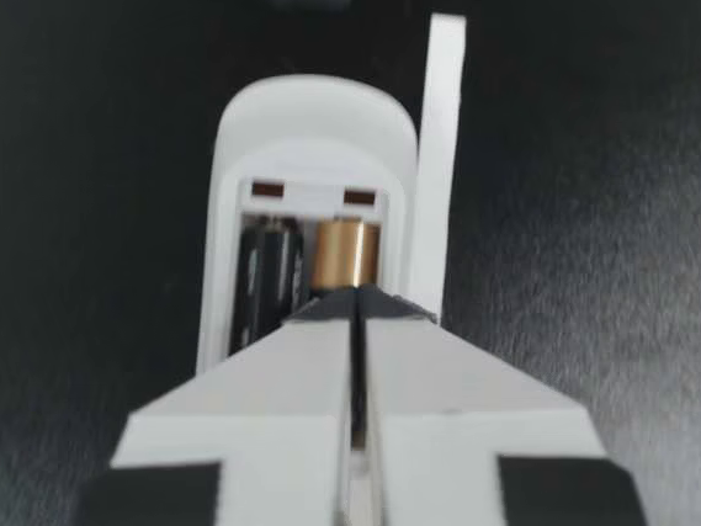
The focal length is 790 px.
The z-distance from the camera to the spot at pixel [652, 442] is 18.8 centimeters.
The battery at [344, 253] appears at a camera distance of 16.9 centimeters.
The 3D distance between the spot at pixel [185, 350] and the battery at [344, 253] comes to 4.7 centimeters.
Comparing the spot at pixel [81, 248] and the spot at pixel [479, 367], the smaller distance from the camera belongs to the spot at pixel [479, 367].
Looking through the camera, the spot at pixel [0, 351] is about 18.5 centimeters away.
